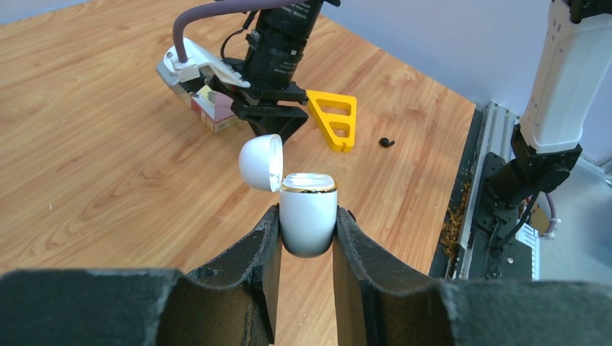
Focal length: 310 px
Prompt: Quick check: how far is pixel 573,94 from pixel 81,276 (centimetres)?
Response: About 48.0 cm apart.

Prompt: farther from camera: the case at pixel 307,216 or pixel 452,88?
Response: Pixel 452,88 is further away.

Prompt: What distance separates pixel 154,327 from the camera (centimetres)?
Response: I'd say 3.1 cm.

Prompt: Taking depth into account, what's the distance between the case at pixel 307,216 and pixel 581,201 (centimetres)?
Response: Somewhere around 73.6 cm.

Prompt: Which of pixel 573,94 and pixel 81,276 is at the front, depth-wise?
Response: Closer: pixel 81,276

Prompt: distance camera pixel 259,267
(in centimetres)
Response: Somewhere near 8.0 cm.

